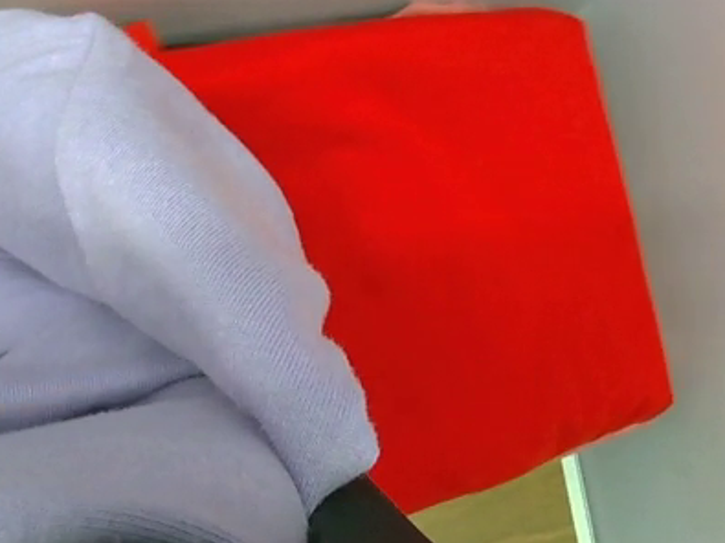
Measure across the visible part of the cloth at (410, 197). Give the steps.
Actual size ≈ 19.4 cm
Opposite edges: (366, 22), (484, 486)
Size in the image = √((484 - 366)² + (486 - 22)²) = 479 px
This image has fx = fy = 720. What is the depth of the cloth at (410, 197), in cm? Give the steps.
Depth = focal length · actual size / size in the image = 720 · 19.4 / 479 = 29.2 cm
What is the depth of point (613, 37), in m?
0.353
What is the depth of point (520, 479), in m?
0.374
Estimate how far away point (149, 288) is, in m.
0.128
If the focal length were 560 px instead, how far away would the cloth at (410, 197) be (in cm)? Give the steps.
Depth = focal length · actual size / size in the image = 560 · 19.4 / 479 = 22.7 cm
